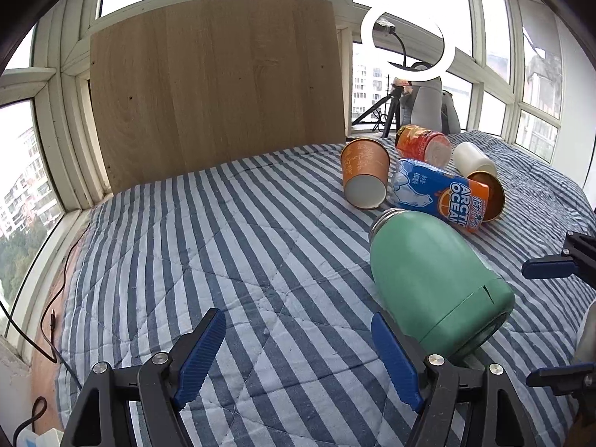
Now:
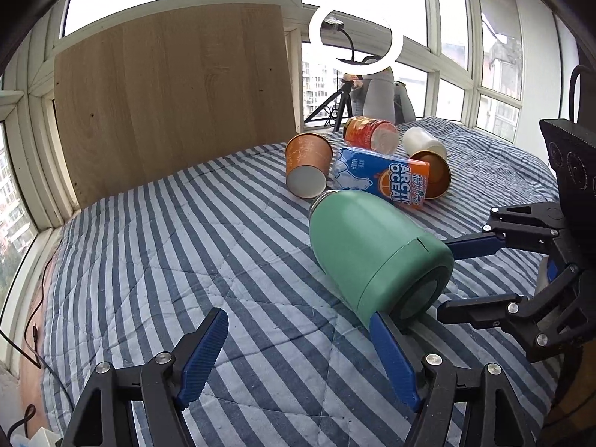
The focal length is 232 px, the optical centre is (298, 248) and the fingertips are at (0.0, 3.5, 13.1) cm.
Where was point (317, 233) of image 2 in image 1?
[380, 255]
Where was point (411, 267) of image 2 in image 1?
[479, 317]
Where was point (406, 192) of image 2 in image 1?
[465, 214]
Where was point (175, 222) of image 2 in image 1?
[219, 219]
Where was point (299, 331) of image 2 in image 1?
[359, 359]
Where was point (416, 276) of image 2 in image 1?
[483, 324]
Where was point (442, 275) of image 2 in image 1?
[502, 318]
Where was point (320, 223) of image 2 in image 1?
[385, 244]
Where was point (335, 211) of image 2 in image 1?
[401, 234]
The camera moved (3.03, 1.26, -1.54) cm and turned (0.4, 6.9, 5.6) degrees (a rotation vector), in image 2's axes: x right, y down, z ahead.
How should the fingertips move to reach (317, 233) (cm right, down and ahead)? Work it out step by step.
Same point in image 1: (380, 255)
Lens distortion: too large to triangulate
Estimated depth ~ 17.2 cm
Right of the camera = (x - centre x) * depth / focal length = (317 - 298) * 17.2 / 232 = 1.4 cm
Down from the camera = (y - centre y) * depth / focal length = (233 - 248) * 17.2 / 232 = -1.1 cm
From the fingertips = (right, down, depth) - fingertips = (1.4, -1.1, 17.2) - (0.0, 3.5, 13.1) = (1.4, -4.6, 4.1) cm
Between the fingers? no
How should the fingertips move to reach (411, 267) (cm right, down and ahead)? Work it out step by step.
Same point in image 1: (479, 317)
Lens distortion: too large to triangulate
Estimated depth ~ 11.2 cm
Right of the camera ~ 6.0 cm
Down from the camera ~ 1.0 cm
From the fingertips = (right, down, depth) - fingertips = (6.0, 1.0, 11.2) - (0.0, 3.5, 13.1) = (6.0, -2.5, -1.9) cm
Between the fingers? no
